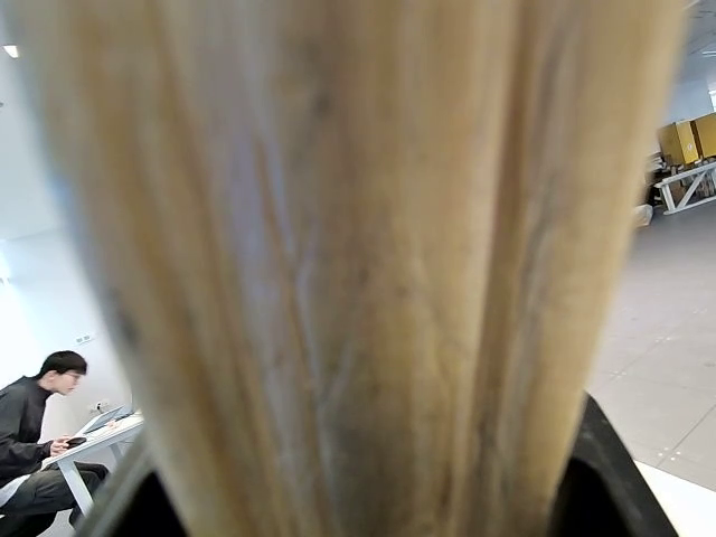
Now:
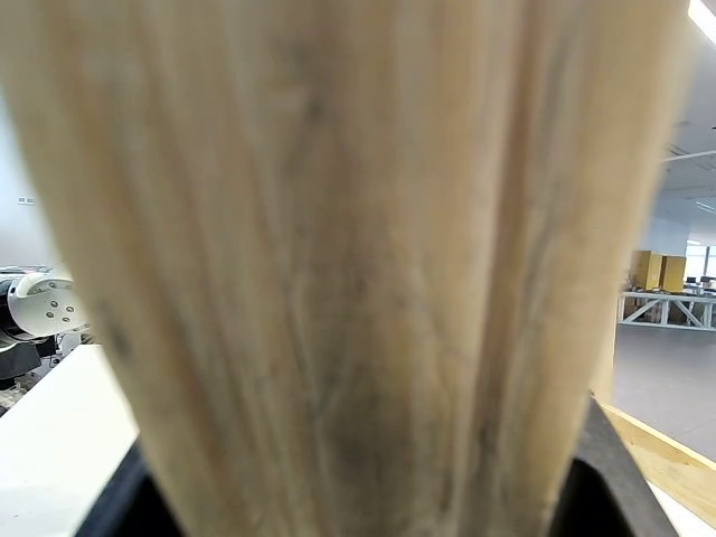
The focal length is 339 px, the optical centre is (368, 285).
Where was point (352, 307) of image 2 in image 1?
moved
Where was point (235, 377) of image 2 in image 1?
moved
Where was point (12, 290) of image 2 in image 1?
out of view
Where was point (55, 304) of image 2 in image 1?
out of view
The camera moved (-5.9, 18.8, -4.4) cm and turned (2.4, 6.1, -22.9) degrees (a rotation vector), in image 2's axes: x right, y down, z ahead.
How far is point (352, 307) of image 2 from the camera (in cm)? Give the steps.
In image 1: it moved, so can't triangulate
Depth ≈ 4.6 cm
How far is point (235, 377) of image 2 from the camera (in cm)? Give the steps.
In image 1: it moved, so can't triangulate
Depth ≈ 4.8 cm
